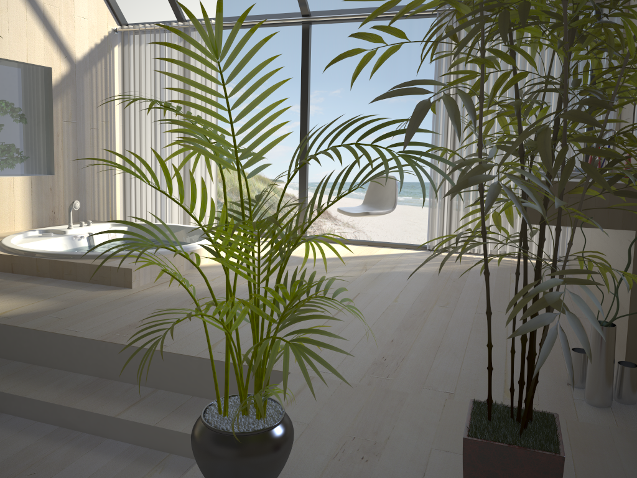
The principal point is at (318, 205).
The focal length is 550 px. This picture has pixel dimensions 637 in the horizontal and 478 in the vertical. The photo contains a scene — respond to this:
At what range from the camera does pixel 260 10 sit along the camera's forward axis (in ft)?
48.2

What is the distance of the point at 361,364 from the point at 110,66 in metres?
4.63

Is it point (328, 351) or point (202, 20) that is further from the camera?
point (202, 20)

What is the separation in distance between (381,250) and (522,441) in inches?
147

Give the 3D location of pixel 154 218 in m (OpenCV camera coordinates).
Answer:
(-1.72, 0.13, 5.78)

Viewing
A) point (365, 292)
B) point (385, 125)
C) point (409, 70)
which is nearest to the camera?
point (385, 125)

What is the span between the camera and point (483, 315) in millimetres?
2982

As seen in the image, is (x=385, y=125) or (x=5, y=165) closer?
(x=385, y=125)

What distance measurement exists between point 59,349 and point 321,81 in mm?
13310

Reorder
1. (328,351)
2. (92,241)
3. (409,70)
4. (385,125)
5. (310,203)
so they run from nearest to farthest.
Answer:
(385,125)
(310,203)
(328,351)
(92,241)
(409,70)

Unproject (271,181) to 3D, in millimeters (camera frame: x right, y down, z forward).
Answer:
(-1300, -678, 15242)

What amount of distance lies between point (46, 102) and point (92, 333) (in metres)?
3.20

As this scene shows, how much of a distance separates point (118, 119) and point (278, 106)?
31.1 ft

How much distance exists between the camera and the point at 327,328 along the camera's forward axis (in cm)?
271

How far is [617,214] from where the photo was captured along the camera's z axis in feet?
6.80

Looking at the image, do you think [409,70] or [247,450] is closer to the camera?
[247,450]

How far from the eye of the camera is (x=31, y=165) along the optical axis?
4.88 meters

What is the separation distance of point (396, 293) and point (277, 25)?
3045 millimetres

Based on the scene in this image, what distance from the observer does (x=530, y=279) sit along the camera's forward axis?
12.8 ft

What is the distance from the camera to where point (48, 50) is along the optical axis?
4922mm

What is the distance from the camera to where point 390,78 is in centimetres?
1503

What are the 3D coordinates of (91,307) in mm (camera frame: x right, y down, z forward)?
(-1224, 546, 2974)

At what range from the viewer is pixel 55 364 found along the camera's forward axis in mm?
2561
